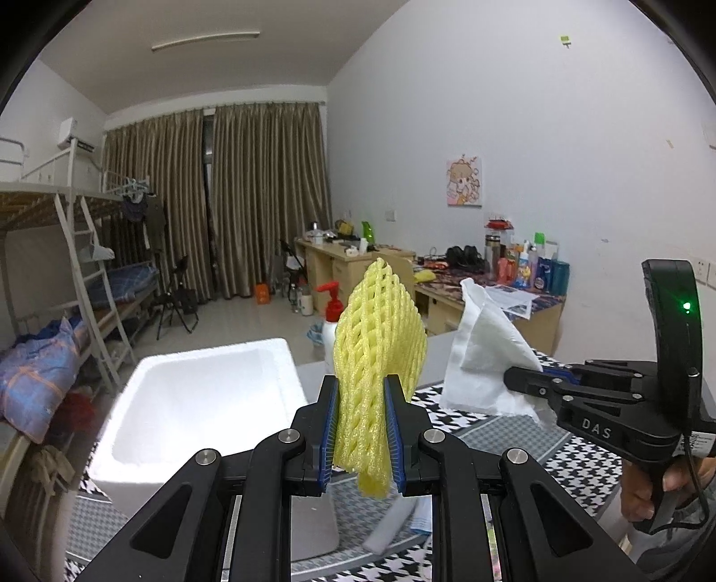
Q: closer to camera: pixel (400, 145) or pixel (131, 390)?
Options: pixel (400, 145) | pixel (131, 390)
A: pixel (131, 390)
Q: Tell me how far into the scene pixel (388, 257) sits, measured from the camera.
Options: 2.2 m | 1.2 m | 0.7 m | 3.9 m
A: 1.2 m
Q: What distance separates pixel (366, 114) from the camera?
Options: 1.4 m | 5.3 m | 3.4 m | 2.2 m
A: 2.2 m
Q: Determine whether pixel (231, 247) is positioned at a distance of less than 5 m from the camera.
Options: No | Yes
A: Yes
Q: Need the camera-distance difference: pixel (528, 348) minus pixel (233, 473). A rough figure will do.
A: 0.1 m
